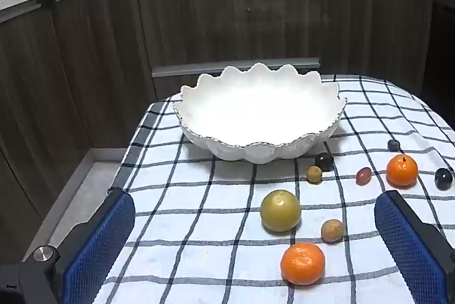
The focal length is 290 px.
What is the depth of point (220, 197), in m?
0.379
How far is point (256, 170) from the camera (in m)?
0.425
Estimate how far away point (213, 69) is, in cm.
98.1
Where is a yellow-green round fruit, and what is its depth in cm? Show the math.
Pixel: (280, 207)
Endpoints: (260, 210), (300, 210)
Span in pixels = 300 - 260 = 40 px
Physical span ≈ 4.5 cm
Depth = focal length · physical span / span in pixels = 290 · 4.5 / 40 = 32.6 cm
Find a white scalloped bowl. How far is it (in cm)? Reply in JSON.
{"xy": [259, 114], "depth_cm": 55.3}
